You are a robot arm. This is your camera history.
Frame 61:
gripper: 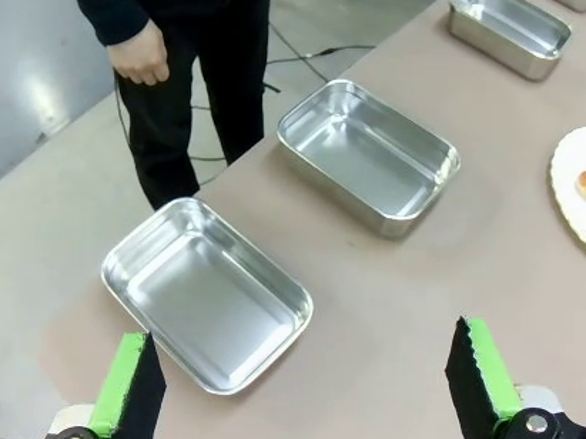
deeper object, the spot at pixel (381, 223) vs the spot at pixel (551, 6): The spot at pixel (551, 6)
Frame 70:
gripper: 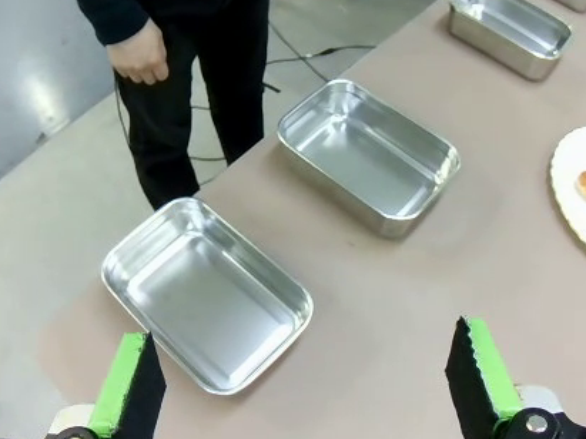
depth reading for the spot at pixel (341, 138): 622 millimetres
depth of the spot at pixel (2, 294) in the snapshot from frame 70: 1467 millimetres
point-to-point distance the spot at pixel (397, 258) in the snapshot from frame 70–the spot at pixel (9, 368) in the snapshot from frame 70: 1313 millimetres
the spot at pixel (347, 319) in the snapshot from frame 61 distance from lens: 506 millimetres
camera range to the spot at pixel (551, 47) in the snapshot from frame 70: 720 millimetres
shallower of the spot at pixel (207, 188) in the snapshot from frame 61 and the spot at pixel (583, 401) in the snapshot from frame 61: The spot at pixel (583, 401) in the snapshot from frame 61
